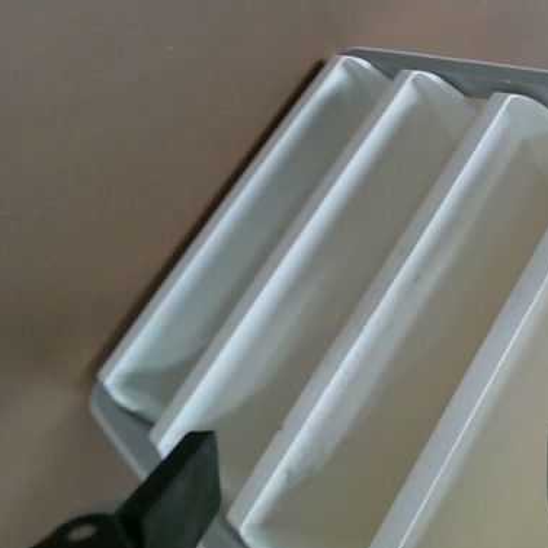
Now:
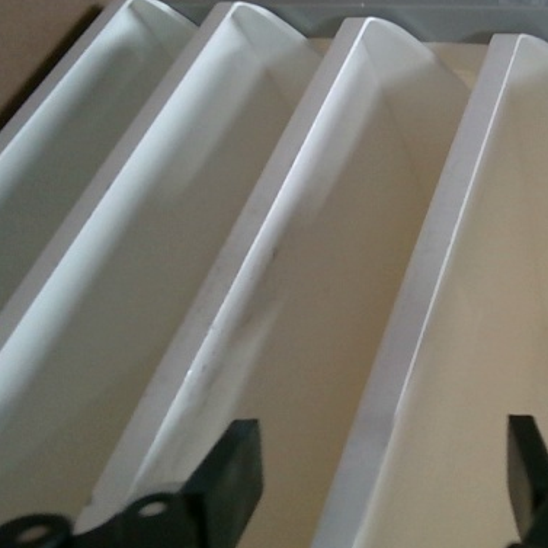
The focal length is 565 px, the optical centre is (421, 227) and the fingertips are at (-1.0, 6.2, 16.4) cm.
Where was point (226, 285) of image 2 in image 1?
[375, 303]
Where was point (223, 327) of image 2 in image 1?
[372, 330]
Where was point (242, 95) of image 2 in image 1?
[416, 136]
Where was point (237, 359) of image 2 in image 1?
[383, 349]
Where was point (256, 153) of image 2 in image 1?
[422, 183]
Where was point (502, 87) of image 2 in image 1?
out of view
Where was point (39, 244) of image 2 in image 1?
[271, 239]
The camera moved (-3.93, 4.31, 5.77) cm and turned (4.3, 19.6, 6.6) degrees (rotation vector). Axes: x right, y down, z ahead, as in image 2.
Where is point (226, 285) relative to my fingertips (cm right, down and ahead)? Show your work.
Same point in image 1: (375, 303)
Lens distortion: small
Without the rotation = (375, 303) rotated by (-4.3, -19.6, -6.6) degrees = (178, 373)
Parallax in y = 373 − 285 = 88 px
Pixels from centre = 373 − 227 = 146 px
Depth = (focal length × move down − pixels from centre × move ahead) / parallax = (565 × 4.31 − 146 × 5.77) / 88 = (2435.15 − 842.42) / 88 = 1592.73 / 88 = 18.1 cm
Right of the camera = (x − centre x) × depth / focal length = (226 − 421) × 18.1 / 565 = -6.2 cm
Down from the camera = (y − centre y) × depth / focal length = (285 − 227) × 18.1 / 565 = 1.9 cm
Offset = (right, down, depth) − fingertips = (-6.2, 1.9, 18.1) − (-1.0, 6.2, 16.4) = (-5.2, -4.3, 1.7) cm
Between the fingers? no
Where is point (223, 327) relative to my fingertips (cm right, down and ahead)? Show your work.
Same point in image 1: (372, 330)
Lens distortion: small
Without the rotation = (372, 330) rotated by (-4.3, -19.6, -6.6) degrees = (177, 404)
Parallax in y = 404 − 327 = 77 px
Pixels from centre = 404 − 227 = 177 px
Depth = (focal length × move down − pixels from centre × move ahead) / parallax = (565 × 4.31 − 177 × 5.77) / 77 = (2435.15 − 1021.29) / 77 = 1413.86 / 77 = 18.4 cm
Right of the camera = (x − centre x) × depth / focal length = (223 − 421) × 18.4 / 565 = -6.4 cm
Down from the camera = (y − centre y) × depth / focal length = (327 − 227) × 18.4 / 565 = 3.3 cm
Offset = (right, down, depth) − fingertips = (-6.4, 3.3, 18.4) − (-1.0, 6.2, 16.4) = (-5.4, -2.9, 2.0) cm
Between the fingers? no
